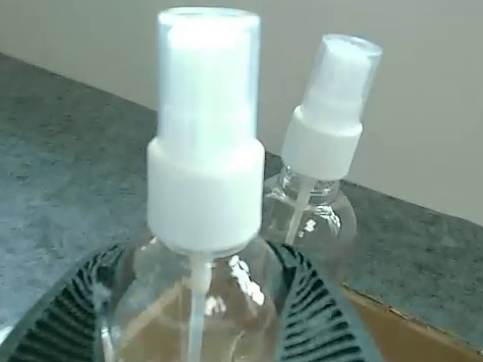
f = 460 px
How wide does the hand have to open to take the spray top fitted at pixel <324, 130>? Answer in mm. about 18 mm
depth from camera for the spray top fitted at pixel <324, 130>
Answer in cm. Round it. about 14 cm
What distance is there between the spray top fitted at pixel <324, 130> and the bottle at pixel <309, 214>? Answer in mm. about 31 mm
